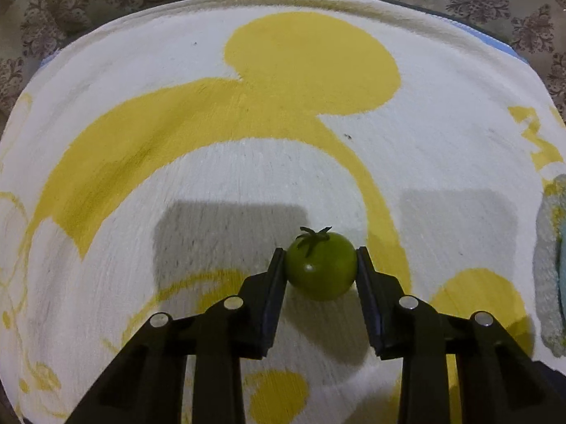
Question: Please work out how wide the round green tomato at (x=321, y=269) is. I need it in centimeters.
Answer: 3.3 centimeters

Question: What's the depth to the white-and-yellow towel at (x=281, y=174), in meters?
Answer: 0.157 meters

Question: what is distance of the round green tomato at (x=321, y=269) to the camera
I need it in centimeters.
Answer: 10.2 centimeters

